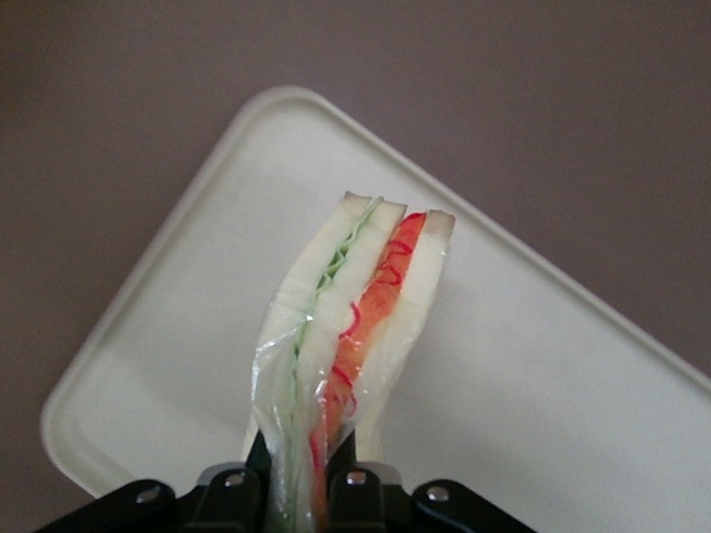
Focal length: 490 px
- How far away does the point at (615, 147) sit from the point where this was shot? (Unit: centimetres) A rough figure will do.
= 26
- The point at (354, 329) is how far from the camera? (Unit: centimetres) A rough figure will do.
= 13
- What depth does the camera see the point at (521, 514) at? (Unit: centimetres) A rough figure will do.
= 27
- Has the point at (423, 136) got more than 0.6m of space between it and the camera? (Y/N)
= N.
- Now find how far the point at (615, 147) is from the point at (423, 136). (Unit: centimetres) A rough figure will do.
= 10
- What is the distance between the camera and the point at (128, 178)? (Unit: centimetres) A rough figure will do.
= 28
